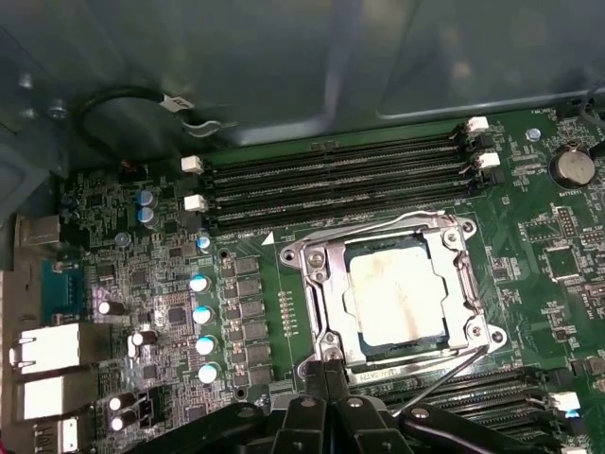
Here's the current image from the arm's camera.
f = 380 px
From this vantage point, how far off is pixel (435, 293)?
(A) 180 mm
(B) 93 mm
A
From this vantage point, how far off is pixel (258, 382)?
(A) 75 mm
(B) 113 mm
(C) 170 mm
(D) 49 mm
C
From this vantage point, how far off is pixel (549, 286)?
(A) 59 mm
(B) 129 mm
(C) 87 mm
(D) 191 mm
D
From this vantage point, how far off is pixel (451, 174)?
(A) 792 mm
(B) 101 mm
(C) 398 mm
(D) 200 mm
D
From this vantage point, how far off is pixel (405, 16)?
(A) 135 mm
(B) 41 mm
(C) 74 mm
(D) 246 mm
A
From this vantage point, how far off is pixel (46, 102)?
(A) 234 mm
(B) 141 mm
B
